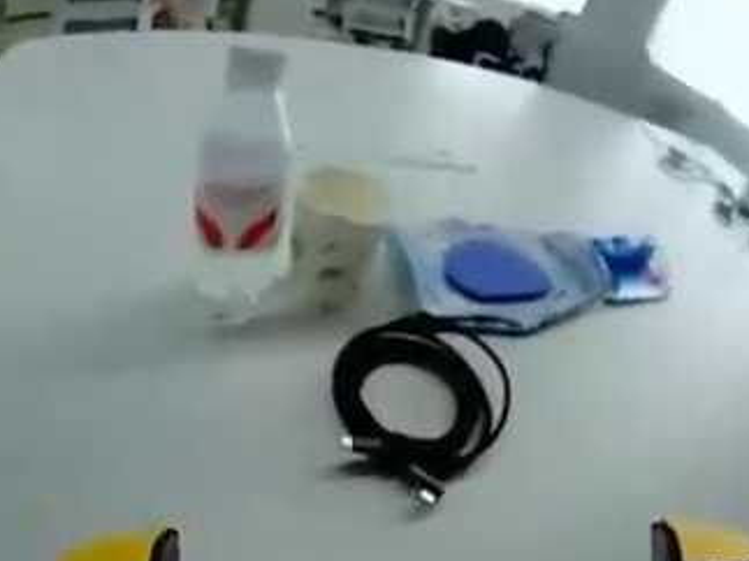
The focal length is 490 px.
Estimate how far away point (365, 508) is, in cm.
24.9
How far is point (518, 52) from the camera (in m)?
2.504
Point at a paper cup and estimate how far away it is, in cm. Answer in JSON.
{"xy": [330, 216], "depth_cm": 28.8}
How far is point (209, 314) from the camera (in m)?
0.314
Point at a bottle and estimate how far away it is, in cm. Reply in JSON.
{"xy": [242, 198], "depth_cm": 24.6}
